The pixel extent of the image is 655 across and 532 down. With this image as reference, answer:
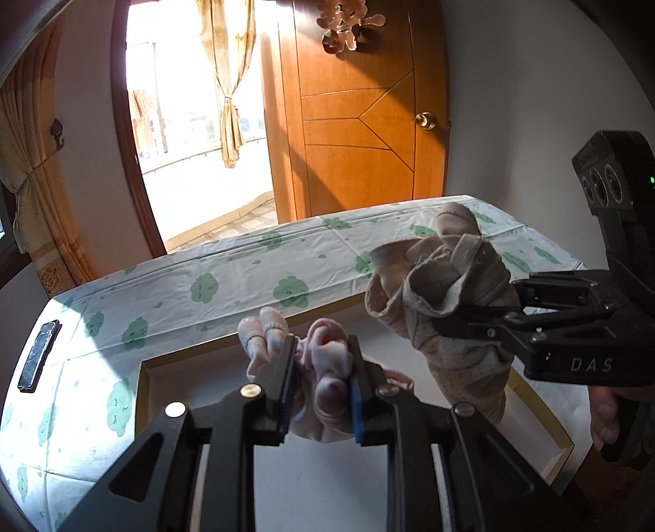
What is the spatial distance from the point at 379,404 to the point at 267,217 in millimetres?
2798

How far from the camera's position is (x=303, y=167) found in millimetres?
1148

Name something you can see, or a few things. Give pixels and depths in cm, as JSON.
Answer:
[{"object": "wooden door", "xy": [360, 102], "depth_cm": 77.0}, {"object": "bright balcony doorway", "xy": [197, 123], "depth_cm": 198.0}, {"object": "beige underwear", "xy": [446, 287], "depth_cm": 12.2}, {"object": "table", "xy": [229, 262], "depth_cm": 37.8}, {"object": "bunched pink underwear", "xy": [328, 362], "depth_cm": 8.7}, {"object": "drawer", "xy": [143, 393], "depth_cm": 16.9}]

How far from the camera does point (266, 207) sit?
2.969 metres

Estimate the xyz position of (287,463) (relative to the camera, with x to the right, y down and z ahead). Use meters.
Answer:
(-0.025, 0.135, 0.147)

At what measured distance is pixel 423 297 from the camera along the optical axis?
124 millimetres

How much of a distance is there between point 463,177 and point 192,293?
0.913 meters

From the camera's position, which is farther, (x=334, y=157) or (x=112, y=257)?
(x=334, y=157)

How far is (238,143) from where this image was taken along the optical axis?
2.307 meters

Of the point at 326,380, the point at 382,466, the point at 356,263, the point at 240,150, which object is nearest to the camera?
the point at 326,380

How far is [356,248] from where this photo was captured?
38.7 centimetres

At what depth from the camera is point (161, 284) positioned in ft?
1.115

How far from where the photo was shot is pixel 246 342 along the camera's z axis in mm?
132

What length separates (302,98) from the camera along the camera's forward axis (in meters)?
0.920

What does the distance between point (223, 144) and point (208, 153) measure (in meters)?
0.190

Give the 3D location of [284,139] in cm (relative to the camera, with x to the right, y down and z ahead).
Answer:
(-19.1, -74.0, 115.5)

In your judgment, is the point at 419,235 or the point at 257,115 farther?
the point at 257,115

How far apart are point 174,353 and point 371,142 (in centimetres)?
94.1
